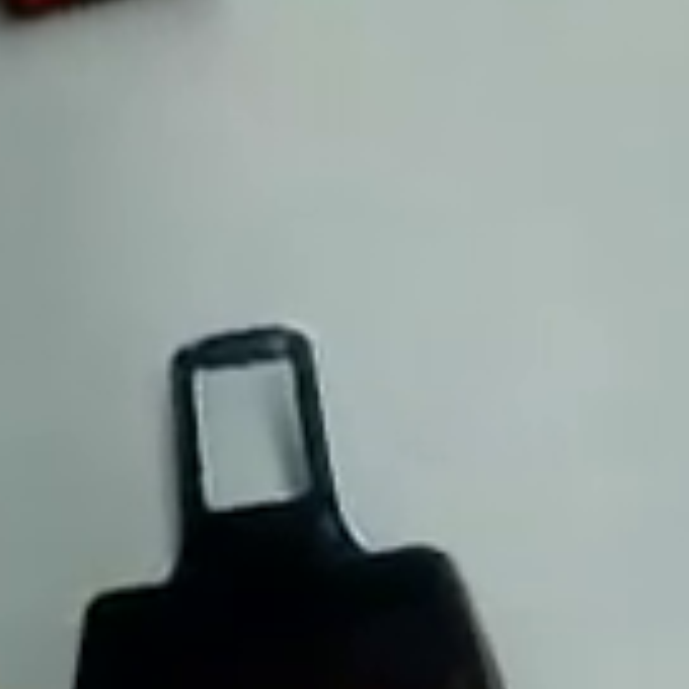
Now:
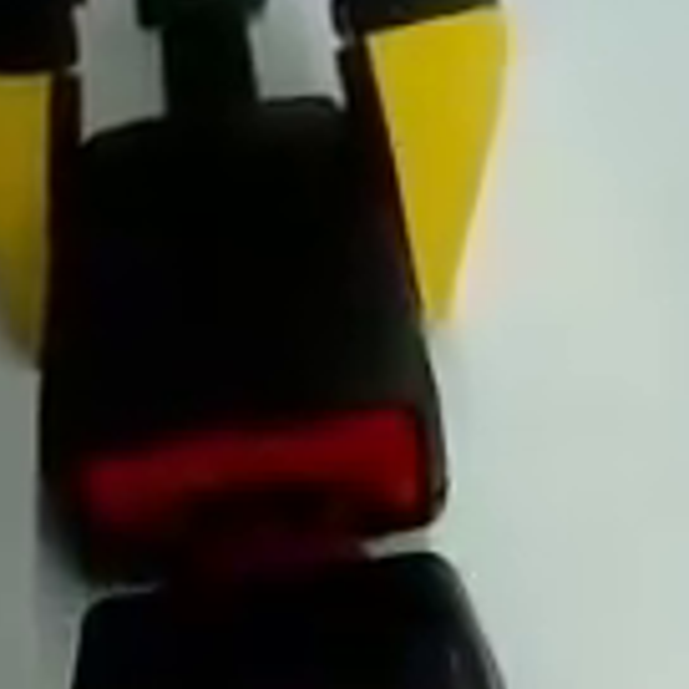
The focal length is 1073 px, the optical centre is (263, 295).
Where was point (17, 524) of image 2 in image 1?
out of view
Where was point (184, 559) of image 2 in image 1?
out of view
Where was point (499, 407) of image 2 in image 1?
out of view
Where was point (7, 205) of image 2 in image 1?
out of view
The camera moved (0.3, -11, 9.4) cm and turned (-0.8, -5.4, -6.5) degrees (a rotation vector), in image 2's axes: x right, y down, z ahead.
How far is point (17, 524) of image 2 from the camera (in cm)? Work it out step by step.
In image 1: out of view, so can't triangulate
Estimated depth ~ 15.6 cm
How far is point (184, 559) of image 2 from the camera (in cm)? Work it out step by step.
In image 1: out of view, so can't triangulate
Estimated depth ~ 13.3 cm
